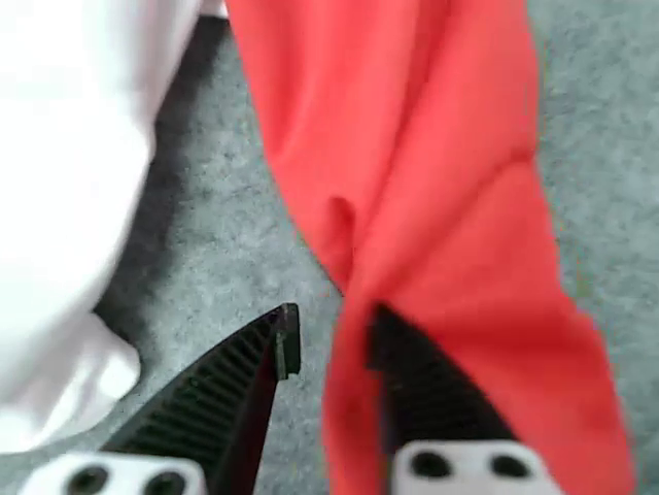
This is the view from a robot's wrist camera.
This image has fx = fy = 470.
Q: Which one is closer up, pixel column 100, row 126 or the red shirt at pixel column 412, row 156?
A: pixel column 100, row 126
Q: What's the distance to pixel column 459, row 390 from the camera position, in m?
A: ~0.094 m
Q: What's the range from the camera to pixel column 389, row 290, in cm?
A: ~14.0 cm
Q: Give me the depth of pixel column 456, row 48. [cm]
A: ~13.4 cm
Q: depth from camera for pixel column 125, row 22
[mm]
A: ~108 mm
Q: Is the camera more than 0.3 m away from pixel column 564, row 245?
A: no
